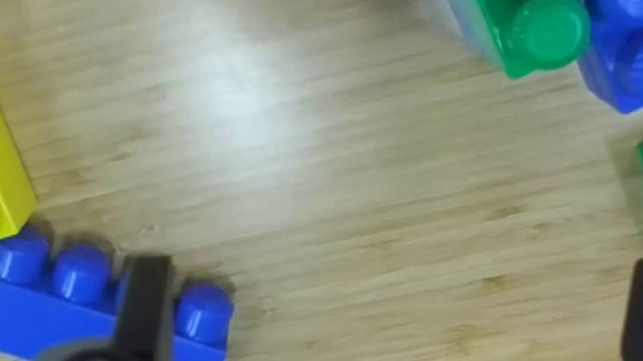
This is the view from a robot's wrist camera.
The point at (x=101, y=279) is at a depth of 0.398 meters.
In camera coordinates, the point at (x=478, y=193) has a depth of 0.418 meters.
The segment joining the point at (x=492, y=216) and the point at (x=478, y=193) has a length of 0.014 meters.
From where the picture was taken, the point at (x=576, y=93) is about 0.403 meters away.
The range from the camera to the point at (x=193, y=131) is 0.398 meters.
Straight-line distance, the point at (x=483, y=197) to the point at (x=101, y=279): 0.190 meters.
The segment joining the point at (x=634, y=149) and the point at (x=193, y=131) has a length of 0.210 meters.
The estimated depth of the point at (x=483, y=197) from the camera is 0.418 meters.
